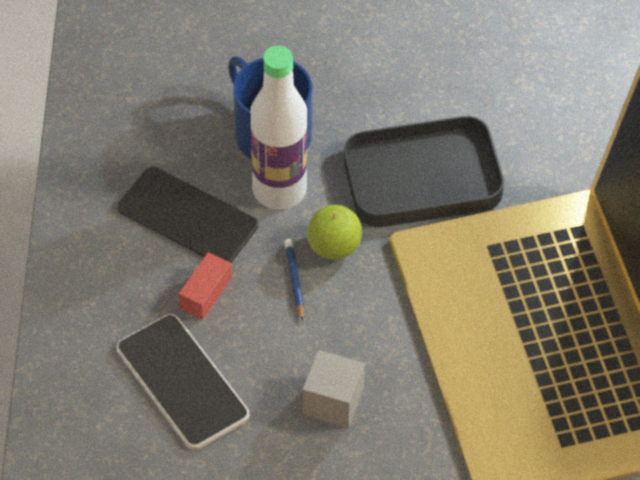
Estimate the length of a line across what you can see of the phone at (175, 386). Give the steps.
Real size ≈ 7.6 cm
Edges: (154, 402), (210, 360)
Size in pixels = √((210 - 154)² + (402 - 360)²) = 70 px
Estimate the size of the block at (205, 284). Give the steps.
Real size ≈ 6.7 cm
Edges: (187, 311), (223, 260)
Size in pixels = √((223 - 187)² + (311 - 260)²) = 62 px
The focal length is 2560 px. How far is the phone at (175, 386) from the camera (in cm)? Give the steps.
Distance from the camera = focal length × real size / size in pixels = 2560 × 7.6 / 70 = 277.9 cm
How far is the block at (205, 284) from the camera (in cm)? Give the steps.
Distance from the camera = focal length × real size / size in pixels = 2560 × 6.7 / 62 = 276.6 cm
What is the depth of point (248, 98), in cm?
289.1
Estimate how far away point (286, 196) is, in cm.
282.0
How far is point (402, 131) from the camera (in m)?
2.88
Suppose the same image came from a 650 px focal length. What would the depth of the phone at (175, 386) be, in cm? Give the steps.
Distance from the camera = focal length × real size / size in pixels = 650 × 7.6 / 70 = 70.6 cm
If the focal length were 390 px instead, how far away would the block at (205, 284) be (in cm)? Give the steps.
Distance from the camera = focal length × real size / size in pixels = 390 × 6.7 / 62 = 42.1 cm
